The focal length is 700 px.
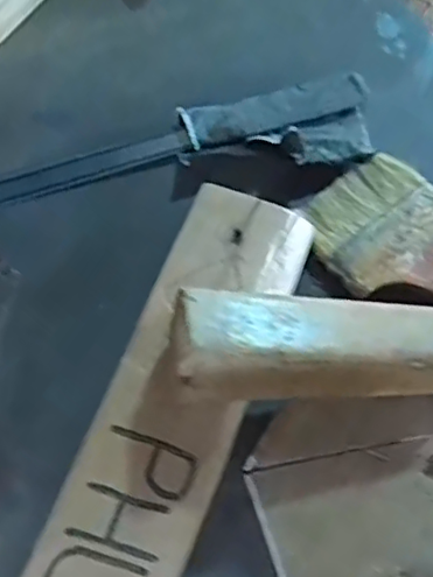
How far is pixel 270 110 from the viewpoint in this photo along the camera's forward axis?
1.578 feet

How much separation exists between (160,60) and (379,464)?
0.32m

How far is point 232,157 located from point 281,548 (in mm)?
246

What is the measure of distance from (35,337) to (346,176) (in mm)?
222

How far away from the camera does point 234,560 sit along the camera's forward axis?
0.37 metres

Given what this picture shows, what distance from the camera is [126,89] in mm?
491

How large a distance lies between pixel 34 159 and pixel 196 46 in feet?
0.47

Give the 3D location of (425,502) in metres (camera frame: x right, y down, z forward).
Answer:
(0.110, 0.113, 0.361)

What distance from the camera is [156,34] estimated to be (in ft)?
1.69

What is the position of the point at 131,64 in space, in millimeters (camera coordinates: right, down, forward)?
(-59, -157, 497)

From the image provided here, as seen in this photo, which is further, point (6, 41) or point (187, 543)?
point (6, 41)

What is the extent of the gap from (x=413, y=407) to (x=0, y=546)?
9.45 inches

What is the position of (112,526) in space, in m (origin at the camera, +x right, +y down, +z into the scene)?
(-0.052, 0.120, 0.352)

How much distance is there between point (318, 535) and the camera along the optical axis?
1.174ft

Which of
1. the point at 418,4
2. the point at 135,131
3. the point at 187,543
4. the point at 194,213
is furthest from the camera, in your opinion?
the point at 418,4

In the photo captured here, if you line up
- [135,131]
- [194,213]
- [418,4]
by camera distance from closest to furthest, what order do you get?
[194,213] < [135,131] < [418,4]

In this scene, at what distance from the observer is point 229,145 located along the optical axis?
467 mm

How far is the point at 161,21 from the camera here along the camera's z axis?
52.3 cm

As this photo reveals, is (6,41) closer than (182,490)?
No

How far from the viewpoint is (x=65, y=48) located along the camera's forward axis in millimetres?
510

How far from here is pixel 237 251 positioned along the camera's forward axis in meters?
0.41

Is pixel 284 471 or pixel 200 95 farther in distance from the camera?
pixel 200 95

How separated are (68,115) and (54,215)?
75 mm
